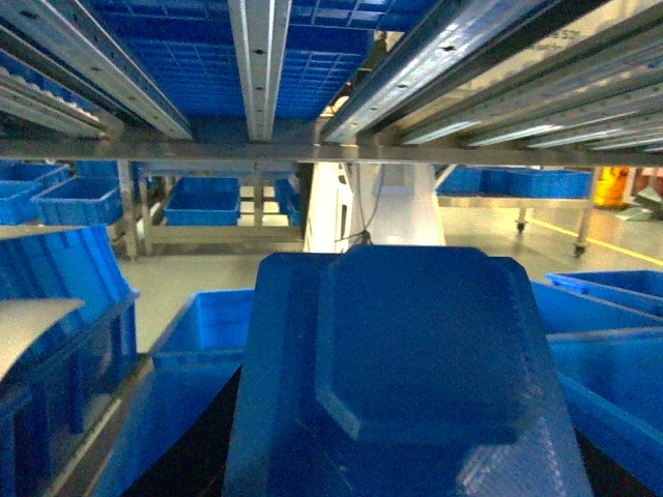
- Between point 367,220 and point 67,427, which is nearer the lens? Reply in plain English.
- Point 67,427.
- Between point 57,122 and point 537,89, what's the distance? Reply in plain English.
- Close to 75.5 cm.
- how far behind point 79,341, depth-wise, is point 364,211? Reply in plain English.
- 72.1 cm.
- From where this photo was taken, how far away is point 537,89? Reply in plain English.
- 47.3 cm.
